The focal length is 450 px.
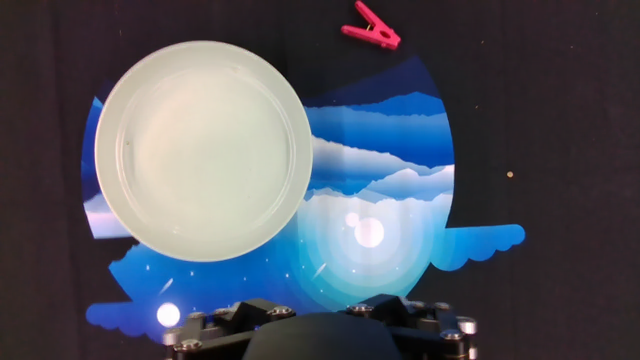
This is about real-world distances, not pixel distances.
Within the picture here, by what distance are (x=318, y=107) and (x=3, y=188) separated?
12.63 inches

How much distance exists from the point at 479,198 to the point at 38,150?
0.436 meters

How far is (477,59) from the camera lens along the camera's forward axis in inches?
17.47

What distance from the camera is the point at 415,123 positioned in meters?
0.444

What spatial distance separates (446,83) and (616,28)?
0.176m

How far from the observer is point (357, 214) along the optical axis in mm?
444

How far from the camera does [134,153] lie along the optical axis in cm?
43.9

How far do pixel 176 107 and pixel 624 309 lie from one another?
1.574 feet

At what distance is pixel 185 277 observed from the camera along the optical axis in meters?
0.445

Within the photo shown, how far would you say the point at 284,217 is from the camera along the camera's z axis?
0.422 meters

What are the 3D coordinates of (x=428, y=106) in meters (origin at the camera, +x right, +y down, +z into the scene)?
(0.103, -0.078, 0.444)

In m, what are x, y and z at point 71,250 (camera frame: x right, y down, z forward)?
(-0.248, 0.063, 0.445)

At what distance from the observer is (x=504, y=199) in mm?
443

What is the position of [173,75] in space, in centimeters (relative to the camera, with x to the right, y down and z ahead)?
(-14.3, -10.5, 43.1)

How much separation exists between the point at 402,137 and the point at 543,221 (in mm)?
160

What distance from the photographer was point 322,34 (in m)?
0.445

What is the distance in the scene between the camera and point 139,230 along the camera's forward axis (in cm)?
42.1

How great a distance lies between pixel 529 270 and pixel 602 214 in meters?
0.090
